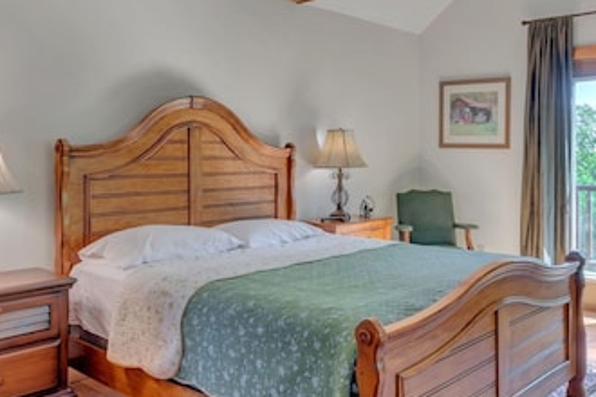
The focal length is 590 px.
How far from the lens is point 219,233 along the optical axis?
3659 mm

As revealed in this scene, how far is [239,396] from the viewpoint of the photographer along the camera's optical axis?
7.61 ft

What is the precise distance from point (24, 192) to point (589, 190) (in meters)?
4.04

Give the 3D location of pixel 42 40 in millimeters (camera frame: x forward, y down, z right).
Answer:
(3485, -876, -1375)

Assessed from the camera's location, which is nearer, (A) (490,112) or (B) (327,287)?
(B) (327,287)

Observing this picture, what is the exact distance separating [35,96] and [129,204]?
0.79 m

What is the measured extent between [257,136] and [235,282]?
6.64 feet

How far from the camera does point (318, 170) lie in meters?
4.94

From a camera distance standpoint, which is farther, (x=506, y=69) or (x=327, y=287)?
(x=506, y=69)

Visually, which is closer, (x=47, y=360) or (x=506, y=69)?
(x=47, y=360)

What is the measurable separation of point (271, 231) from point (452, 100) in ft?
8.41

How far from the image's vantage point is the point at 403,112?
221 inches

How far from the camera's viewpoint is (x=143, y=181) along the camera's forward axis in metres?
3.85

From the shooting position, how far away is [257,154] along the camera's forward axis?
4412 mm

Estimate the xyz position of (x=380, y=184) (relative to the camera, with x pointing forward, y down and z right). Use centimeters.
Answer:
(546, -13, 78)

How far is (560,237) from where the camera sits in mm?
4610

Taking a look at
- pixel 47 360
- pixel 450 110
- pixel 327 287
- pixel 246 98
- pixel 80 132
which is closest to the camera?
pixel 327 287

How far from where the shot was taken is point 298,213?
4852 mm

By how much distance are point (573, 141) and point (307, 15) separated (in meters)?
2.42

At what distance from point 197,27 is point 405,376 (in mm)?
2967

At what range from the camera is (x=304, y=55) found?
477 centimetres

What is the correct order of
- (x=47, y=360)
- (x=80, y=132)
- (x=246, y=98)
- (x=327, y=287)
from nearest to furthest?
(x=327, y=287) < (x=47, y=360) < (x=80, y=132) < (x=246, y=98)

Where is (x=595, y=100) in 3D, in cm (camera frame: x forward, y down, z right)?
(450, -81, 244)
